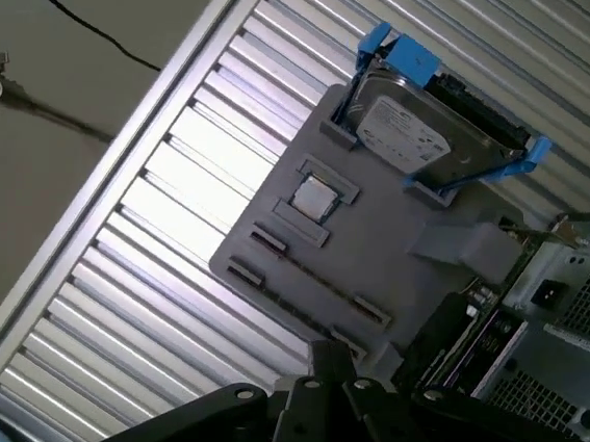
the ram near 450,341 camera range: 29.9 centimetres.
